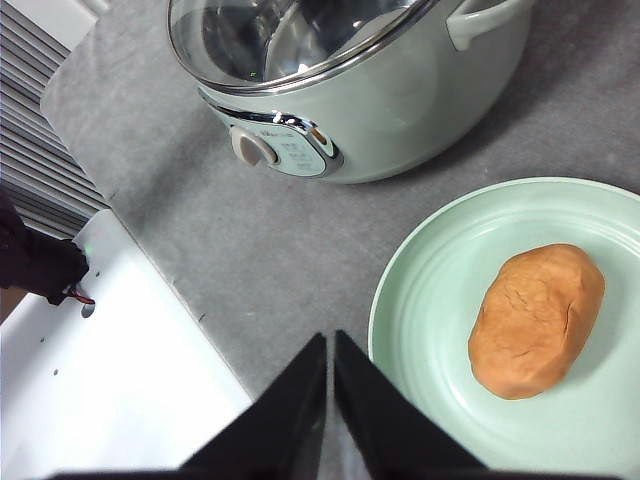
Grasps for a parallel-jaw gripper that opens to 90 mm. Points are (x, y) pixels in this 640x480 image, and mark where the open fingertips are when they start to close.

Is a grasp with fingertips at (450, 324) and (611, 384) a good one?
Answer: Yes

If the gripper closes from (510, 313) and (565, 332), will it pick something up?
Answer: No

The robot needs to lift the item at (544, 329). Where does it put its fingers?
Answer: [[473, 296], [608, 353]]

